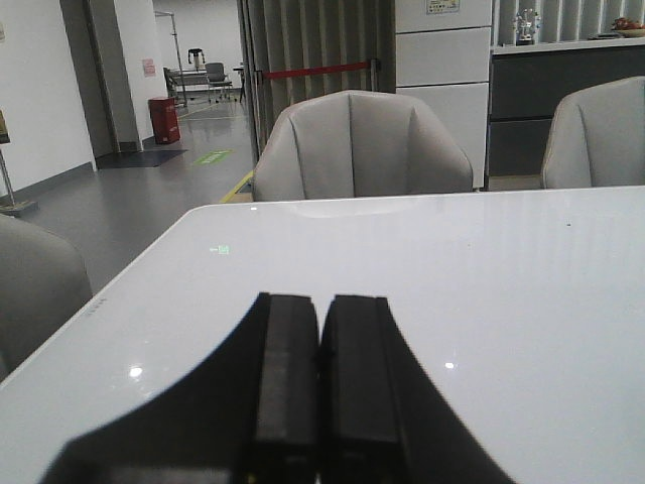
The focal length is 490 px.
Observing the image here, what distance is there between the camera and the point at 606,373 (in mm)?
405

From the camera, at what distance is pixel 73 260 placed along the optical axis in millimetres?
739

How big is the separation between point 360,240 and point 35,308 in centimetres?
44.8

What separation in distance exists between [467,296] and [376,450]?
496 millimetres

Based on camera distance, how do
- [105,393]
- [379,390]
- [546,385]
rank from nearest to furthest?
[379,390]
[546,385]
[105,393]

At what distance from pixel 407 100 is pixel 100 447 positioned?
3.886 ft

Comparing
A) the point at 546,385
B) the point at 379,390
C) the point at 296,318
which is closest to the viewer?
the point at 379,390

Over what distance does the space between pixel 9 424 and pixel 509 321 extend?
448 millimetres

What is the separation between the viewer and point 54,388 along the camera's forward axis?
1.433ft

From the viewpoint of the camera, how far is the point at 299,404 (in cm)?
7.8

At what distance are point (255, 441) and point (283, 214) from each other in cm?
79.6

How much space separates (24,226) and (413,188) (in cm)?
77.3

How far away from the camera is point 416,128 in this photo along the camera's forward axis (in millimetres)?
1142

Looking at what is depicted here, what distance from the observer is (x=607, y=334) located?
1.498 ft

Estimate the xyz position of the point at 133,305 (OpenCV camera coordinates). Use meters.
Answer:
(-0.220, 0.099, 0.577)

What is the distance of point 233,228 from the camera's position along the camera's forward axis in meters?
0.812

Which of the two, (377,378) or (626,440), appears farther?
(626,440)

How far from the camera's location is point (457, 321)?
0.495 metres

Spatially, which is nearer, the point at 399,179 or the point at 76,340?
the point at 76,340

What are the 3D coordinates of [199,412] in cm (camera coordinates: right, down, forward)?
(-1.8, 2.8, 7.2)

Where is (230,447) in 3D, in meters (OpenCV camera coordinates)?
(-0.012, 0.030, 0.065)

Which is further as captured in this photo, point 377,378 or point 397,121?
point 397,121

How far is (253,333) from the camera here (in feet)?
0.314
